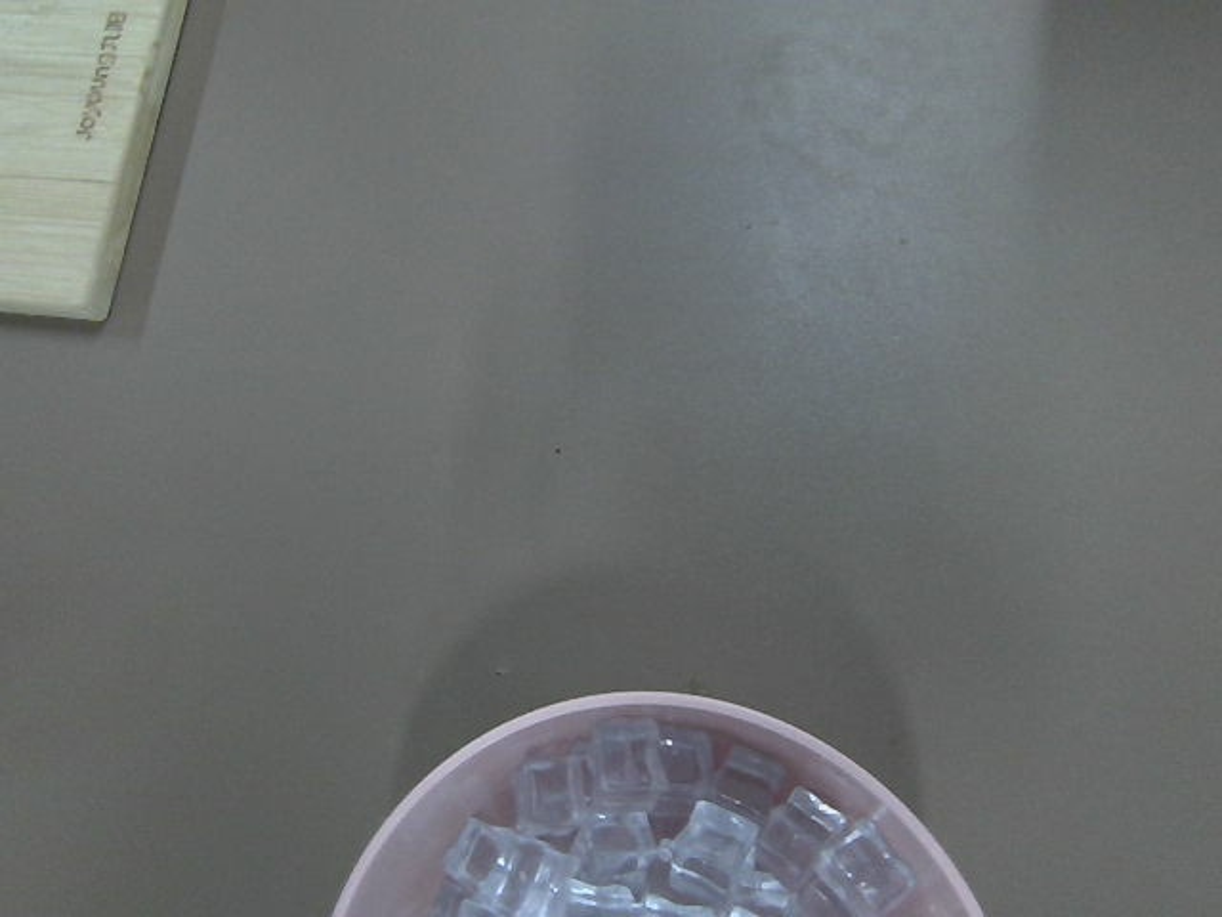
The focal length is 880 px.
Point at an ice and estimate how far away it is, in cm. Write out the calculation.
Pixel: (799, 826)
Opposite edges: (768, 870), (823, 801)
Span in pixels = √((823 − 768)² + (870 − 801)²) = 88 px
Actual span ≈ 2.9 cm
Distance = focal length × actual span / span in pixels = 880 × 2.9 / 88 = 29.0 cm
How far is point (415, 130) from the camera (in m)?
0.425
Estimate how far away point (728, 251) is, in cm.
39.1
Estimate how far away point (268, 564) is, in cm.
38.8
